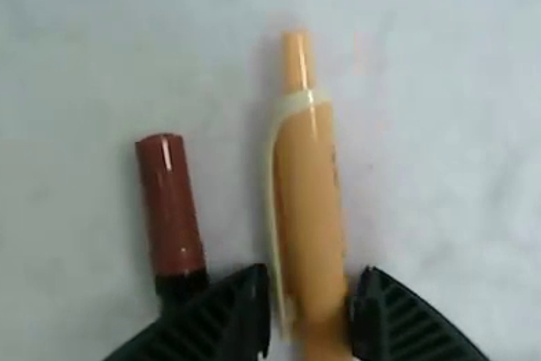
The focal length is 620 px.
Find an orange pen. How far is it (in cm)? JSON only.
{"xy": [310, 254], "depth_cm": 13.2}
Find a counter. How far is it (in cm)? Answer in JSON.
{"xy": [536, 61], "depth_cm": 13.1}
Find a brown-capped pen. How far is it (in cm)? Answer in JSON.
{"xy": [167, 207], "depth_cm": 12.6}
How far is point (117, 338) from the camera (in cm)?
13.2
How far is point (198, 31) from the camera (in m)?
0.12
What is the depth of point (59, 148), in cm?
12.5
